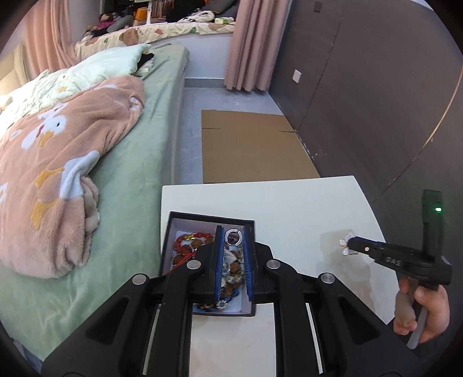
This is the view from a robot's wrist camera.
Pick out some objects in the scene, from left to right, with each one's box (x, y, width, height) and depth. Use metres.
1. black box: [160, 212, 96, 105], 0.223 m
2. brown cardboard sheet: [202, 110, 117, 73], 1.060 m
3. white wall socket: [292, 70, 10, 13], 1.098 m

